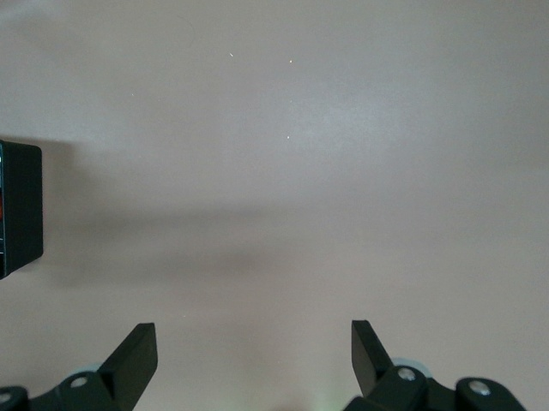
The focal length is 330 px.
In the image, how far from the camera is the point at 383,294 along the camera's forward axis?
0.658m

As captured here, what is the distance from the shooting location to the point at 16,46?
0.614 metres

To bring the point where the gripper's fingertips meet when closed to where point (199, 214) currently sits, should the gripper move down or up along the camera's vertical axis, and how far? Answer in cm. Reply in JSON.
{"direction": "up", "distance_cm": 4.5}

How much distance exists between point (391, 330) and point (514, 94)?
499 millimetres

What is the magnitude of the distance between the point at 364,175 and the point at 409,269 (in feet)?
0.678

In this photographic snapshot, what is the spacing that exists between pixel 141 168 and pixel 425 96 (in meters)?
0.548

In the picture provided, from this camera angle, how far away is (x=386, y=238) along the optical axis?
640 mm

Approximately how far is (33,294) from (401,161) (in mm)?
797

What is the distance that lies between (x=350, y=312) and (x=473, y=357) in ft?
0.883

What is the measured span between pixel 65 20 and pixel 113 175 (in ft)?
0.954

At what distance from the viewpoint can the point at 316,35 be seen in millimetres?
588

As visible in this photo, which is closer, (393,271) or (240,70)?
(240,70)

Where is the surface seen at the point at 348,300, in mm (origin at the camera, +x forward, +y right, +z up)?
(663, 144, -187)

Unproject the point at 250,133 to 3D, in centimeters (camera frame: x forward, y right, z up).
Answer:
(62.0, -5.0, 13.8)

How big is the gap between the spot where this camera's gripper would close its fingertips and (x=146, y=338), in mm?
51

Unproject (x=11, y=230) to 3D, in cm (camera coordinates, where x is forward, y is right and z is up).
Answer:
(57.1, -46.1, -4.2)

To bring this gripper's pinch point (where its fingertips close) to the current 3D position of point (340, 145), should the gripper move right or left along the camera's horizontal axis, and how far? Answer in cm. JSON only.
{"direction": "right", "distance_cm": 12.8}

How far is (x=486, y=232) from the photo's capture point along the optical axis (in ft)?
2.064

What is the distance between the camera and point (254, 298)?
2.204 ft

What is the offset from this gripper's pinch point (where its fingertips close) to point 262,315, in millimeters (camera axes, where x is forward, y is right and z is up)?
(513, -19, -163)

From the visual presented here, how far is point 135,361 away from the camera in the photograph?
130 millimetres

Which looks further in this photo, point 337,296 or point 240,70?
point 337,296

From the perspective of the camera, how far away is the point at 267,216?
0.644 metres

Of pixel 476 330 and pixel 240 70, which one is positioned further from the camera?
pixel 476 330

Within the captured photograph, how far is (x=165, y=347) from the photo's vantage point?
69.8 centimetres
